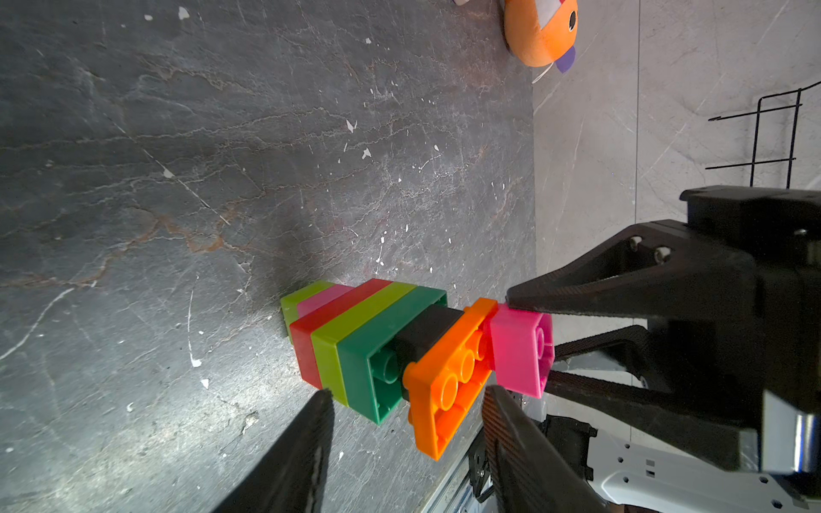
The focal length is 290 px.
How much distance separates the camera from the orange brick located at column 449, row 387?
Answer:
About 9.9 cm from the camera.
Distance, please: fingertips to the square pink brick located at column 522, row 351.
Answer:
Around 5.5 cm, I'd say.
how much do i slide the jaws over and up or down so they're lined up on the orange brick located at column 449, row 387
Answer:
1.3 cm to the right and 0.3 cm up to line up with the orange brick located at column 449, row 387.
